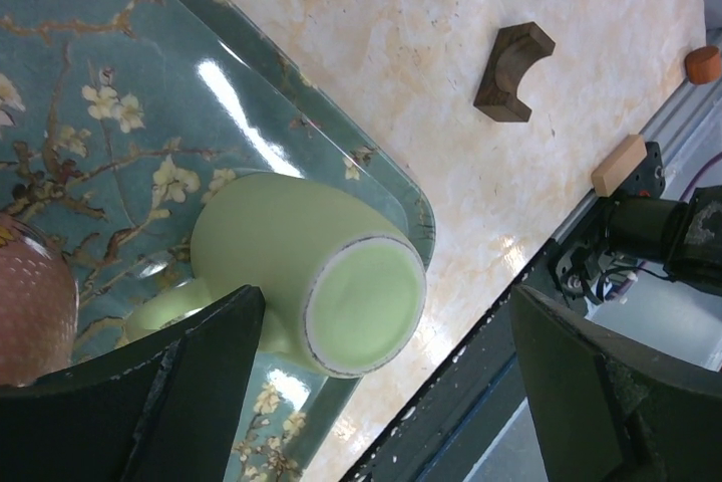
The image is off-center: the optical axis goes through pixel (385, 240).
Operator: Please provide the x, y, z coordinates, in cm, of the green mug in a frame centered at the closed fingertips of the gripper and aligned with the camera (x right, y down, z forward).
Robot: (-3.4, -2.0, 1.0)
